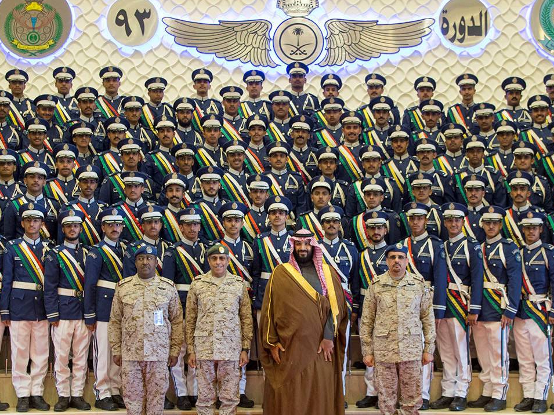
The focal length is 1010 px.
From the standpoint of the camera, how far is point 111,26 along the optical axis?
14.1 m

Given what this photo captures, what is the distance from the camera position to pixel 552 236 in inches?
378

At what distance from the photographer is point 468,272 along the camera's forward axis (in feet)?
30.1

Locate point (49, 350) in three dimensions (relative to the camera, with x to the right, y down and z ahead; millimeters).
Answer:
(-2069, 1301, 9236)

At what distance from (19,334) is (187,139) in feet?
10.4

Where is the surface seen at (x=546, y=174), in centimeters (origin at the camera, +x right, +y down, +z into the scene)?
(281, -34, 1048)

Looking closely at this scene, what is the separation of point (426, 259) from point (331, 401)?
5.55ft

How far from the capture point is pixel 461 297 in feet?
30.0

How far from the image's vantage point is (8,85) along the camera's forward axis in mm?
12720

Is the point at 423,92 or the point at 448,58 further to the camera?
the point at 448,58

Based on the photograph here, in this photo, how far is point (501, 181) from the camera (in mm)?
10189

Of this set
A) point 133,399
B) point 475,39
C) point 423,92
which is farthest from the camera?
point 475,39

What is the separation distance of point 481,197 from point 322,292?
2192 mm

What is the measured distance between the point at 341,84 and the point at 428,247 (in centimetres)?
403

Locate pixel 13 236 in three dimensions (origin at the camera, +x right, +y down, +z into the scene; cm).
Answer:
(-251, 28, 965)

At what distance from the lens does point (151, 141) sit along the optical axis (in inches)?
440

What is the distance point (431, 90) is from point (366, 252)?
3.18 meters

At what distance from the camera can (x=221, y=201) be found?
9995mm

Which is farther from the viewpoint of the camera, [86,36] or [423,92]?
[86,36]

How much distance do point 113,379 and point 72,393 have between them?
38 centimetres

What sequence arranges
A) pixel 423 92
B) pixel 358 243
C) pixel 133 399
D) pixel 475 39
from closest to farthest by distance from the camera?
pixel 133 399 < pixel 358 243 < pixel 423 92 < pixel 475 39

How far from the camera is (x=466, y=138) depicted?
1101 cm
